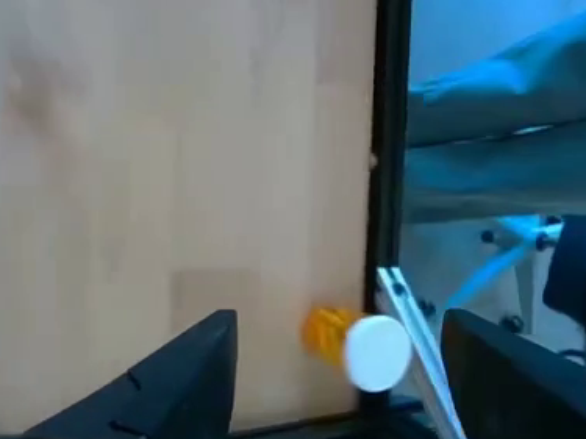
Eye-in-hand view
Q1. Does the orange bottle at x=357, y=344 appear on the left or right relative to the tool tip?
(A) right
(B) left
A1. A

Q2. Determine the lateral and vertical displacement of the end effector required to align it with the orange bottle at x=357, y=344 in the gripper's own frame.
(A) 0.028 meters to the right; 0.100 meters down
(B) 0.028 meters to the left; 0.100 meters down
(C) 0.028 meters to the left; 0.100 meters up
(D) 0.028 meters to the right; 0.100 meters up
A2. A

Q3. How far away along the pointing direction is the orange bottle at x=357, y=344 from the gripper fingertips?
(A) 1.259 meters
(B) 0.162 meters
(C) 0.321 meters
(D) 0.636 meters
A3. B

